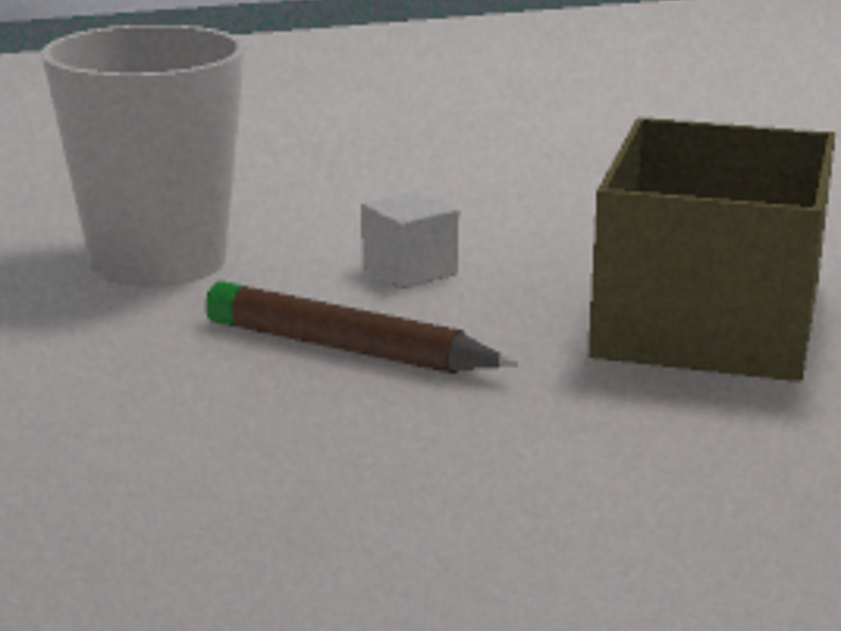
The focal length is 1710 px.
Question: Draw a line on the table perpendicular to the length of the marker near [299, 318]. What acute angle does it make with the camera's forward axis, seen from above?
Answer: 27 deg

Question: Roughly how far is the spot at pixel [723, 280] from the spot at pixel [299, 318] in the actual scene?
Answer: 0.14m

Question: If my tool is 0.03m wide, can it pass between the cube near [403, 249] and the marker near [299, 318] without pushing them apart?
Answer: yes

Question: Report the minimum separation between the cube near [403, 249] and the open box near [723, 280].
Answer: 0.06m

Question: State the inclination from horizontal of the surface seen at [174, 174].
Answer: 82 deg

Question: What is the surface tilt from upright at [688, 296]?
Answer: 0 deg

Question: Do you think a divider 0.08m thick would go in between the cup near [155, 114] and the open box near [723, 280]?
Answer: yes

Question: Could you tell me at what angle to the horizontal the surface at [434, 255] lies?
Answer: 90 deg

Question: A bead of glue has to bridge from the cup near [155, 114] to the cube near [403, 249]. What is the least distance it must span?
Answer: 0.05m

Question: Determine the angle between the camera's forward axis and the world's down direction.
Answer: 67 deg

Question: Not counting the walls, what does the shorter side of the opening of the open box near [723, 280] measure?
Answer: 0.07m

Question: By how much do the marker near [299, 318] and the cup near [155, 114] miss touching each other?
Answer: 0.03m

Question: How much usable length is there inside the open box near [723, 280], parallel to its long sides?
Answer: 0.08m

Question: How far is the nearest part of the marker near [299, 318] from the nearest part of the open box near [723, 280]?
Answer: 0.03m

